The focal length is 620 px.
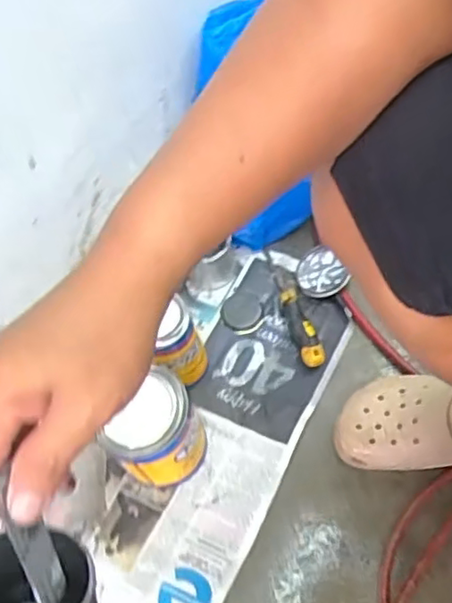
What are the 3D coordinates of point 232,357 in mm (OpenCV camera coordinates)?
(10, 77, 829)

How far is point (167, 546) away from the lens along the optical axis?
2.331 feet

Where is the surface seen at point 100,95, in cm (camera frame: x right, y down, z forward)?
(-13.7, -22.6, 73.0)

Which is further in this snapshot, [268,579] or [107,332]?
[268,579]

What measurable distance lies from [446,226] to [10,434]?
0.791ft

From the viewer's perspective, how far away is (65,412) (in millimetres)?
290

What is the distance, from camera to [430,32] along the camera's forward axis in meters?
0.319

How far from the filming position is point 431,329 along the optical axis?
1.323 ft

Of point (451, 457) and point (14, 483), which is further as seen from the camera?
point (451, 457)

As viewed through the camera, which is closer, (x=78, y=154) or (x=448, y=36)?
(x=448, y=36)

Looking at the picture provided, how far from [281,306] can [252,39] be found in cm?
53.0

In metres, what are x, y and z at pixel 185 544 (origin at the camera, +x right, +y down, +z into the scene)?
(-0.047, 0.285, 0.711)

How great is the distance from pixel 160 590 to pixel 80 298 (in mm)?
504

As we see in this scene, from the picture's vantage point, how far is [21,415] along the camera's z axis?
0.286 meters

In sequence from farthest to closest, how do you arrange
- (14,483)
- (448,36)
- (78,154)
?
(78,154), (448,36), (14,483)

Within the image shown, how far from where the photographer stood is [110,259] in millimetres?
301

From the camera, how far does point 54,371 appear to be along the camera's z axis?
28.4cm

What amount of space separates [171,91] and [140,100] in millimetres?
50

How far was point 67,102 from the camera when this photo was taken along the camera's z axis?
27.20 inches

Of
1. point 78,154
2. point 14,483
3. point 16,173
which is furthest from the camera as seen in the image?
point 78,154

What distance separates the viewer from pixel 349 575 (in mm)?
665

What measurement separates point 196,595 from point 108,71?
591mm

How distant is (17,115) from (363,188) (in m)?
0.430
